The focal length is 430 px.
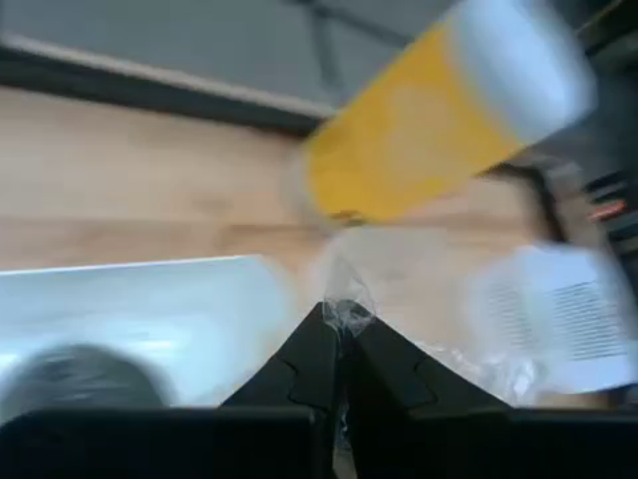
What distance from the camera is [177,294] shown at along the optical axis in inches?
11.47

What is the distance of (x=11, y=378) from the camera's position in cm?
22.0

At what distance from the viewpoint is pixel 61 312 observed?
0.246 meters

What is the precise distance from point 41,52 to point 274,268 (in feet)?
0.739

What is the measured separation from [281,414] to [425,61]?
0.287 meters

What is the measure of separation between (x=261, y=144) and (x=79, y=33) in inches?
6.45

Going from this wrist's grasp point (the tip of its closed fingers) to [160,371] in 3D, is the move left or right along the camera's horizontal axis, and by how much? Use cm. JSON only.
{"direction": "left", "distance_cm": 10.6}

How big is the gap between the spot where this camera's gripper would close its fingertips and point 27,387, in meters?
0.192

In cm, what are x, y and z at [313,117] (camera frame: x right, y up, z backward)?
(-0.6, 11.7, -41.5)

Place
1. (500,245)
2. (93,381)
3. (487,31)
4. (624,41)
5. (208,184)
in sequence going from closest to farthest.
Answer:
(93,381) → (487,31) → (208,184) → (500,245) → (624,41)

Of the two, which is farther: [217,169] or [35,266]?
[217,169]

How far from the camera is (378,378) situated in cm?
6.9

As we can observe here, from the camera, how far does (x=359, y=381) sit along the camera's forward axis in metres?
0.080

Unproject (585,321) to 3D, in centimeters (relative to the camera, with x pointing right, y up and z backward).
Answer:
(33.3, -10.2, -54.9)

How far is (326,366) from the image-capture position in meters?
0.070

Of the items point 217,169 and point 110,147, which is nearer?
point 110,147

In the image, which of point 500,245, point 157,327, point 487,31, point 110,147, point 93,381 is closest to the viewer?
point 93,381

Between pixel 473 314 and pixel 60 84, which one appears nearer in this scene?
pixel 60 84

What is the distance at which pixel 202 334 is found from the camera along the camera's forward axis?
0.958 ft

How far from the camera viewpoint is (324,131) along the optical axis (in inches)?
14.99

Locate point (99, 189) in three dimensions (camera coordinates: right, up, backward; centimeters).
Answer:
(-15.1, 3.4, -28.9)

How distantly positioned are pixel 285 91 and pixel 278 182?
100 millimetres

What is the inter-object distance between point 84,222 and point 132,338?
0.083m

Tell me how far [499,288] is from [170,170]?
34.7cm

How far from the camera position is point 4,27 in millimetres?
278

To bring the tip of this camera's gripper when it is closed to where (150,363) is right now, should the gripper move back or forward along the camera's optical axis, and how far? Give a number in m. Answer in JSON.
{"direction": "forward", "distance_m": 0.155}

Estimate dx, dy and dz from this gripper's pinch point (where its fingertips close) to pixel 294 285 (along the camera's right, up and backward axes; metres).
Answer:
(-0.026, -0.018, -0.246)
